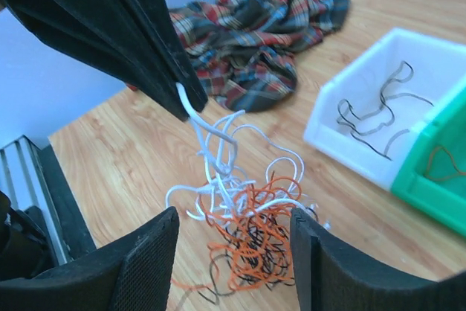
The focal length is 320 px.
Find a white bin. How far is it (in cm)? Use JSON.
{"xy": [446, 62], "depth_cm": 36.9}
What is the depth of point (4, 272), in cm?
34.7
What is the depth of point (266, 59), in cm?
50.0
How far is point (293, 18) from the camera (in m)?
0.520
